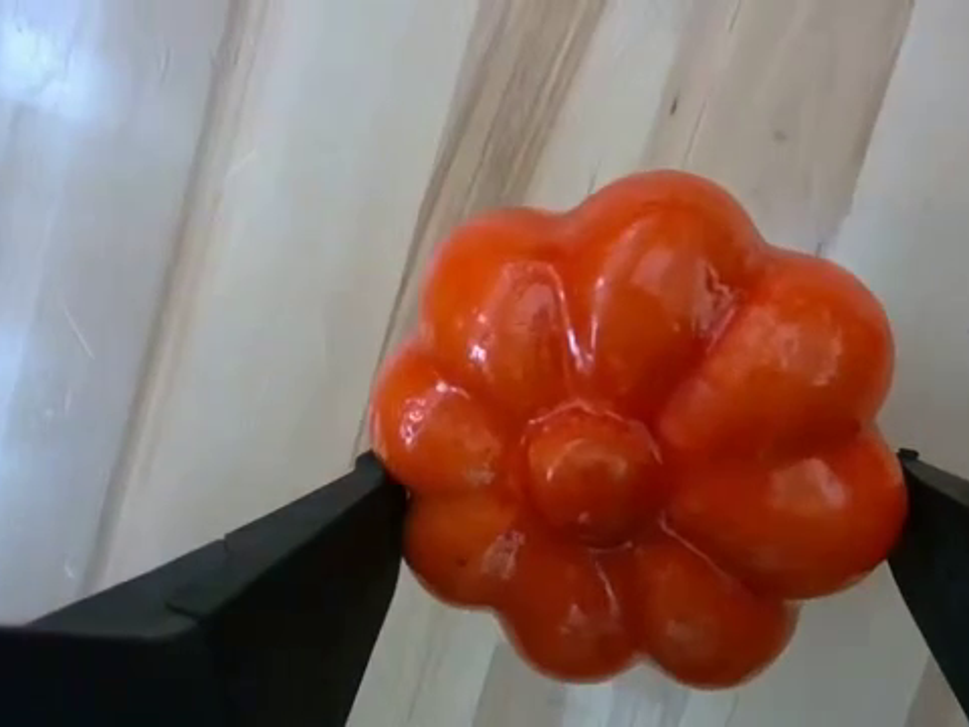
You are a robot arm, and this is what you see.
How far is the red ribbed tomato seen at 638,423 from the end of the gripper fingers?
26 millimeters
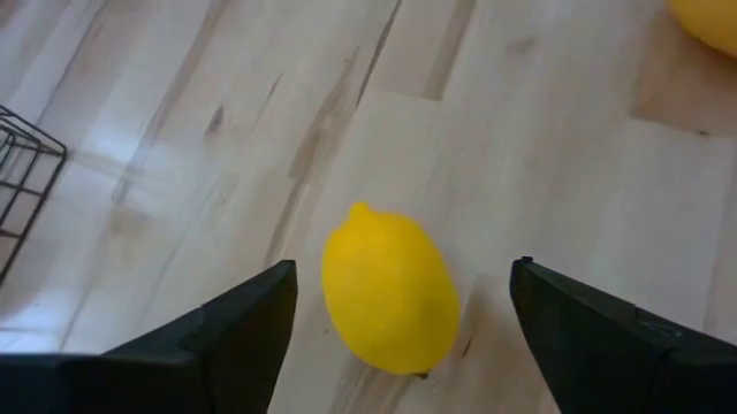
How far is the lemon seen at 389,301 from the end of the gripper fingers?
24 millimeters
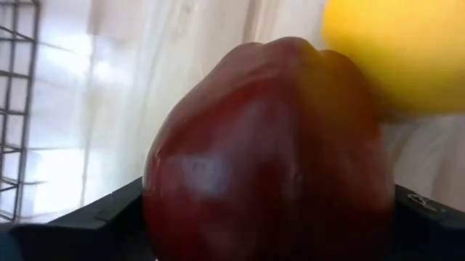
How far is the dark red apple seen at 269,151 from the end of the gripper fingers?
55 millimeters
